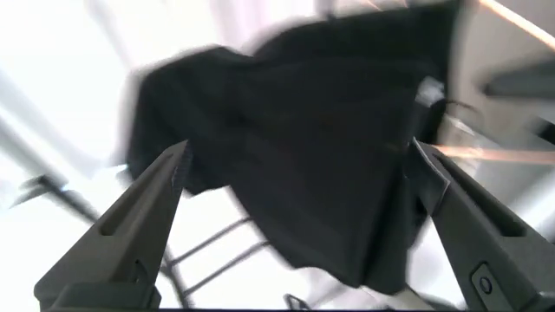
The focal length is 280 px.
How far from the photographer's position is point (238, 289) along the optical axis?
3.554 ft

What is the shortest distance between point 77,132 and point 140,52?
0.489 meters

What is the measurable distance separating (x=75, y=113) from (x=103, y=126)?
136 mm

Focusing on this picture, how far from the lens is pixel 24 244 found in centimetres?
125.7

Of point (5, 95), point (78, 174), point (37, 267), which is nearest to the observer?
point (5, 95)

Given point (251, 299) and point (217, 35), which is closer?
point (251, 299)

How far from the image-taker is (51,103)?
45.25 inches

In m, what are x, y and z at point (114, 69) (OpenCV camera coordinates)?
(-0.689, -0.377, 1.189)

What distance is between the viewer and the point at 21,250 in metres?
1.240

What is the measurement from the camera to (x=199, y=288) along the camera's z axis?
1.094m

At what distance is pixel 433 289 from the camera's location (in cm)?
104.0

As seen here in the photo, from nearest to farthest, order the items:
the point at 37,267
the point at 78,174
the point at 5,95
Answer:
the point at 5,95, the point at 37,267, the point at 78,174

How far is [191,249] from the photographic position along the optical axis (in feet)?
3.905

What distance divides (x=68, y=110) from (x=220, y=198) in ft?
2.514

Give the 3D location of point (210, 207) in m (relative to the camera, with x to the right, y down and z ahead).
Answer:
(-0.305, 0.233, 1.306)

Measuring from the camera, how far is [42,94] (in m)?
1.110

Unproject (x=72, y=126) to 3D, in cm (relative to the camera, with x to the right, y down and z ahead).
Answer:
(-92.7, -14.0, 126.3)

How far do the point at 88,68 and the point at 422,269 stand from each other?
5.104ft

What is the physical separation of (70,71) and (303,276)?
48.53 inches

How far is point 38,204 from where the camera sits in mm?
1379

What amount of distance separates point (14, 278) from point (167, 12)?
1285 mm

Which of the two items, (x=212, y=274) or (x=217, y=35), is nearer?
(x=212, y=274)

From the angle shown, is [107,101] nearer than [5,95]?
No
